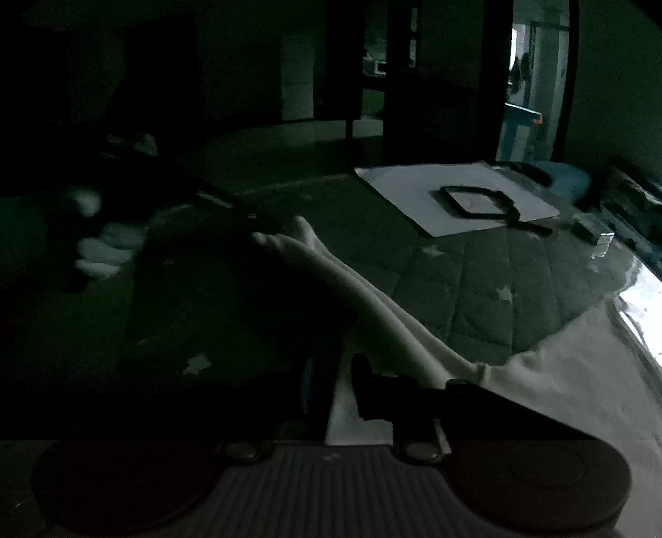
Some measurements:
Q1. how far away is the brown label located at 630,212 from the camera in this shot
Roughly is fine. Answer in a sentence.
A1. I don't see a brown label.

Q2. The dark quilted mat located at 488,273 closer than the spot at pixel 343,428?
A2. Nope

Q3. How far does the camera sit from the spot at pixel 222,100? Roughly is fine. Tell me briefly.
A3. 3050 mm or so.

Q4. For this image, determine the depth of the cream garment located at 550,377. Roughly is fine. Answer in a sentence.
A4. It's roughly 175 mm from the lens.

